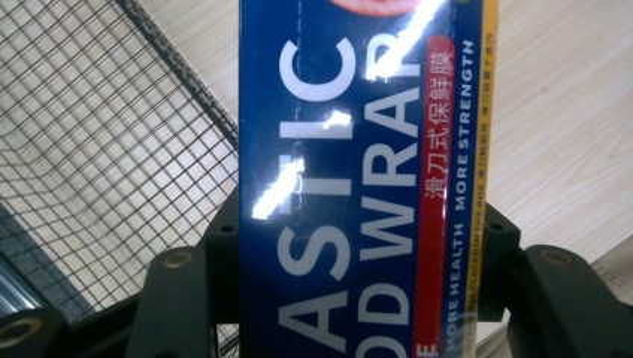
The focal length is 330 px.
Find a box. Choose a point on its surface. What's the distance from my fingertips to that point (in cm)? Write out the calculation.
Where the fingertips would meet: at (344, 200), depth ≈ 11.4 cm
Box: at (366, 70), depth ≈ 6.3 cm
Ahead = object depth - fingertip depth = 6.3 - 11.4 = -5.1 cm
Right of the fingertips ≈ 0.0 cm
Down from the fingertips ≈ -2.9 cm
Total distance = sqrt(ahead^2 + right^2 + down^2) = sqrt((-5.1)^2 + 0.0^2 + (-2.9)^2) = 5.9 cm
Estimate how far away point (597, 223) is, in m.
0.28
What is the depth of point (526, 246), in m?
0.28
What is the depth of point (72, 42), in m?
0.24
